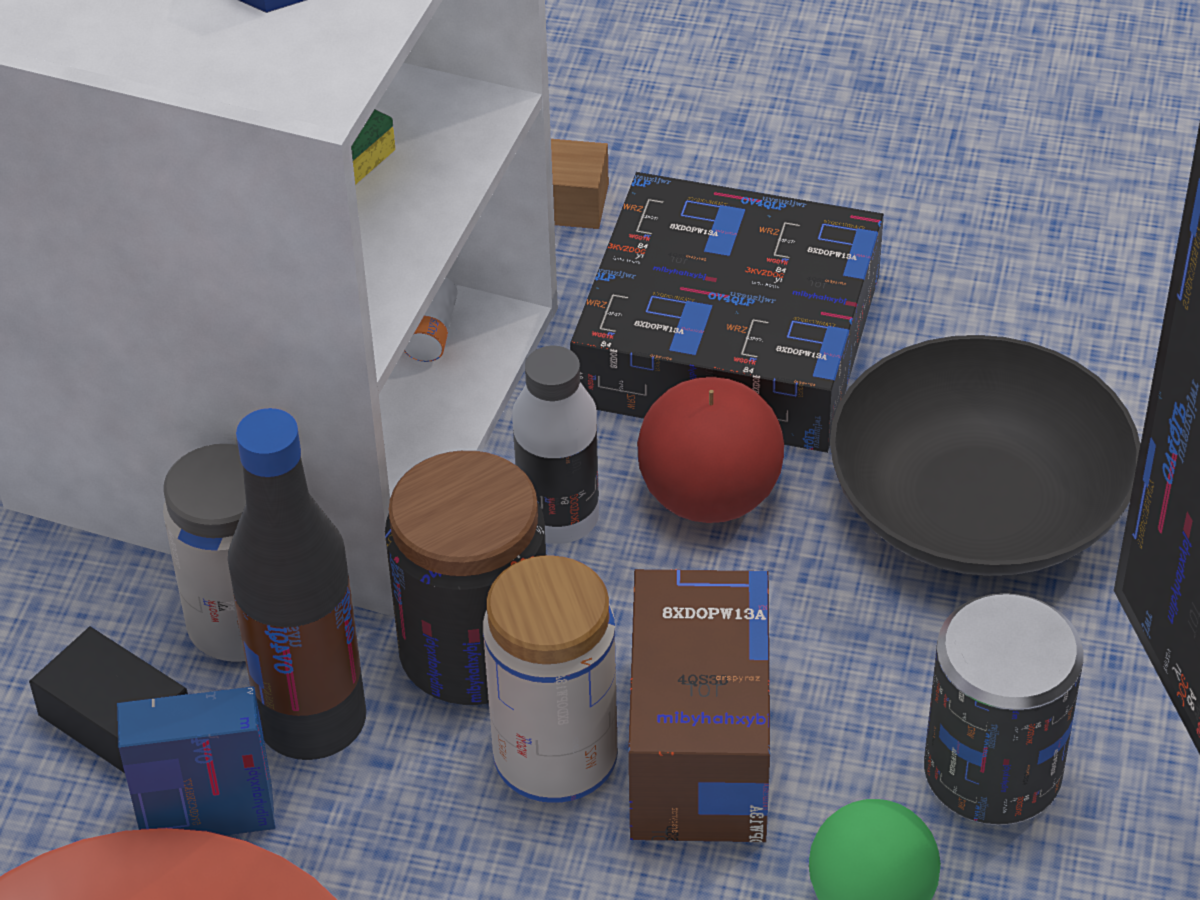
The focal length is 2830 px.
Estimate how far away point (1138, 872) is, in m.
1.47
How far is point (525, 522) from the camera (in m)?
1.48
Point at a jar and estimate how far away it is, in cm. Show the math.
Pixel: (551, 678)
Edges: (487, 681), (615, 677)
Apparent size = √((615 − 487)² + (681 − 677)²) = 128 px
Physical size ≈ 6.6 cm
Depth = focal length × physical size ÷ apparent size = 2830 × 6.6 ÷ 128 = 145.9 cm
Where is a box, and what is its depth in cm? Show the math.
Pixel: (730, 300)
Edges: (593, 284), (861, 334)
Apparent size = √((861 − 593)² + (334 − 284)²) = 273 px
Physical size ≈ 16.3 cm
Depth = focal length × physical size ÷ apparent size = 2830 × 16.3 ÷ 273 = 169.0 cm
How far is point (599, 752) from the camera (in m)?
1.49
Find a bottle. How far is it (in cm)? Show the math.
Pixel: (558, 443)
Edges: (514, 447), (596, 442)
Apparent size = √((596 − 514)² + (447 − 442)²) = 82 px
Physical size ≈ 4.6 cm
Depth = focal length × physical size ÷ apparent size = 2830 × 4.6 ÷ 82 = 158.8 cm
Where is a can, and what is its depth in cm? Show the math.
Pixel: (1002, 708)
Edges: (981, 822), (1019, 595)
Apparent size = √((1019 − 981)² + (822 − 595)²) = 230 px
Physical size ≈ 12.5 cm
Depth = focal length × physical size ÷ apparent size = 2830 × 12.5 ÷ 230 = 153.8 cm
